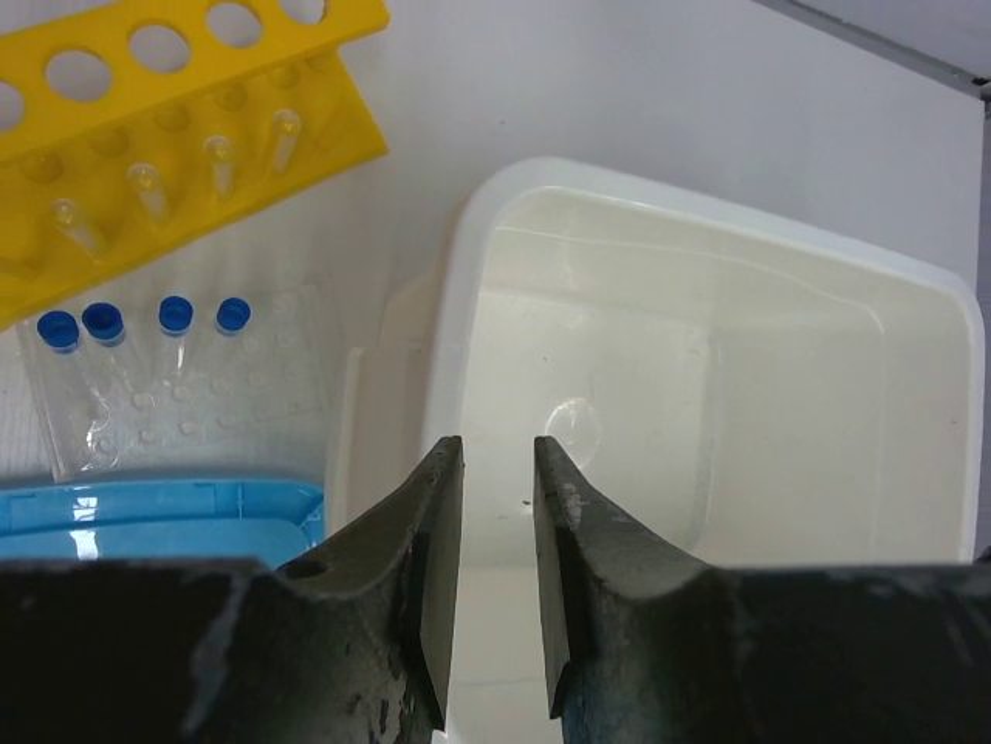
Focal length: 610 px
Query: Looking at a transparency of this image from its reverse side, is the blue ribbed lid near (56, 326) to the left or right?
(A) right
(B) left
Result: A
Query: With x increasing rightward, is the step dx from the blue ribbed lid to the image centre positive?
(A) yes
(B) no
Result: A
